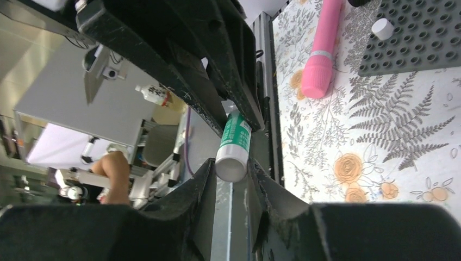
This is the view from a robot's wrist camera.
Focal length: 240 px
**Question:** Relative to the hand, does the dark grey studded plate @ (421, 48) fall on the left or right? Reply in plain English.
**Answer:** Horizontally, the dark grey studded plate @ (421, 48) is offset from the gripper to the right.

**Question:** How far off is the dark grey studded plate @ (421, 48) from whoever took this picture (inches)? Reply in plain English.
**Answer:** From where the picture was taken, the dark grey studded plate @ (421, 48) is about 10.4 in away.

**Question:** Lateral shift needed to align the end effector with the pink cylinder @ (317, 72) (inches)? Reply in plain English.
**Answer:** The side offset from the fingertips to the pink cylinder @ (317, 72) works out to 5.2 in right.

